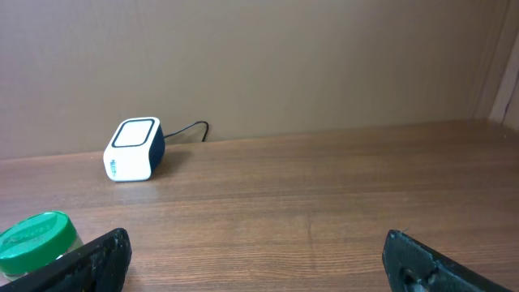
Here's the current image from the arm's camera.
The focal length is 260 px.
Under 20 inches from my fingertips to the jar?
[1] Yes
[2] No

[1]

